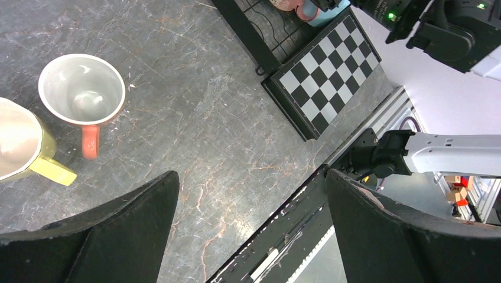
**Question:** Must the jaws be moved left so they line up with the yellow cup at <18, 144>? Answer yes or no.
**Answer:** Yes.

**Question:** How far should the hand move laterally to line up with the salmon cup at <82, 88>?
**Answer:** Left by 235 millimeters.

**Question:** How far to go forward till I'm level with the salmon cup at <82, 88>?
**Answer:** 202 millimeters.

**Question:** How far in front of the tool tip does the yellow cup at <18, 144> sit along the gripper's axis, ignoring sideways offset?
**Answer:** 126 millimeters.

